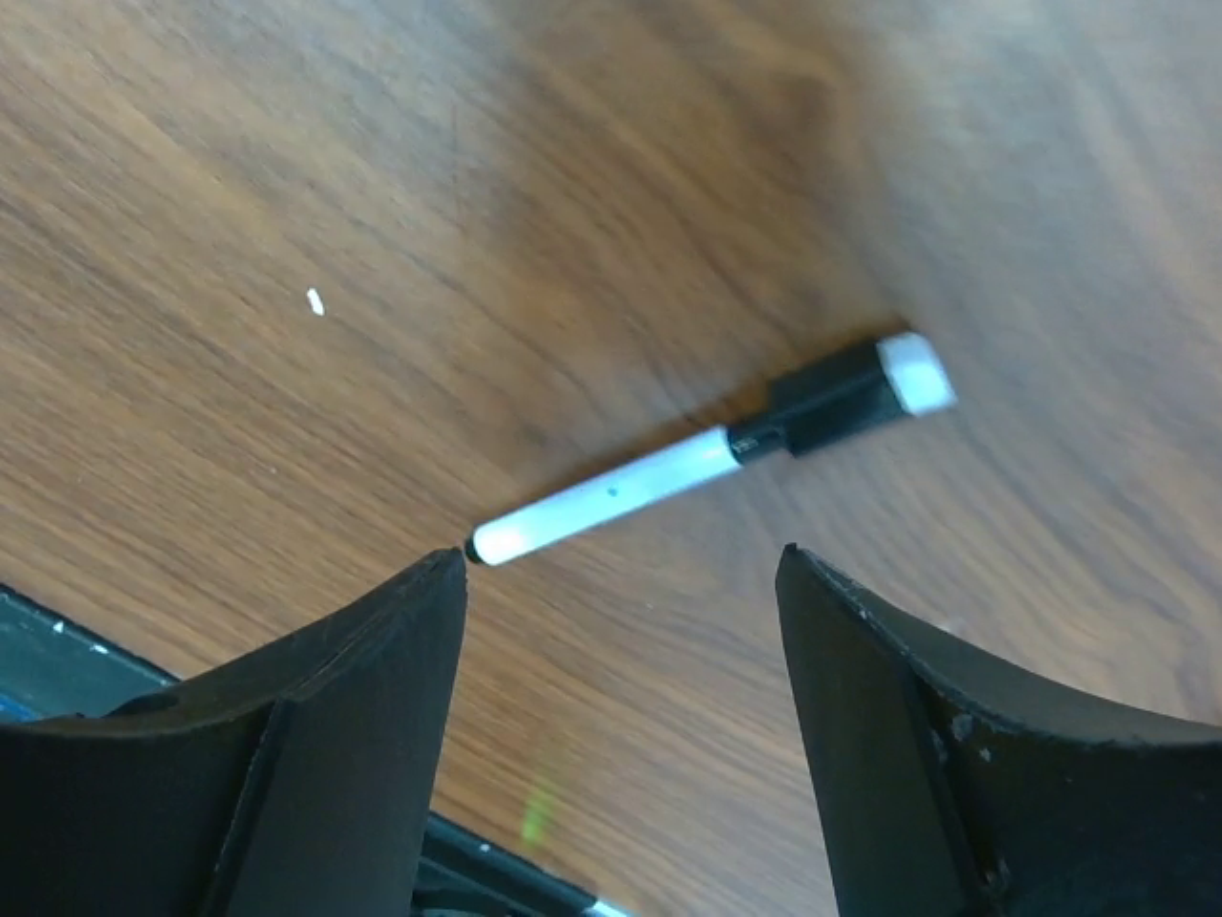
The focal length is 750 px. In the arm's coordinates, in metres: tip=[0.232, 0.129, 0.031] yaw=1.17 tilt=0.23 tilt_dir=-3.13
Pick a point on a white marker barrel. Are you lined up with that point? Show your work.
White marker barrel: pixel (697, 459)
Spot straight below the gripper: (626, 510)
Offset right in the picture ≈ 0.014 m
Offset up in the picture ≈ 0.015 m
Picture right, in the arm's axes = (cos(yaw), sin(yaw)) = (cos(1.17), sin(1.17)) = (0.390, 0.921)
Picture up, in the arm's axes = (-sin(yaw), cos(yaw)) = (-0.921, 0.390)
Move = offset right · picture right + offset up · picture up = 0.014 · (0.390, 0.921) + 0.015 · (-0.921, 0.390) = (-0.008, 0.019) m
New position = tip + move = (0.232, 0.129) + (-0.008, 0.019) = (0.224, 0.148) m
Distance to move = √((-0.008)² + 0.019²) = 0.021 m
Lined up (within 0.02 m)? 0.021 ≥ 0.02, so no
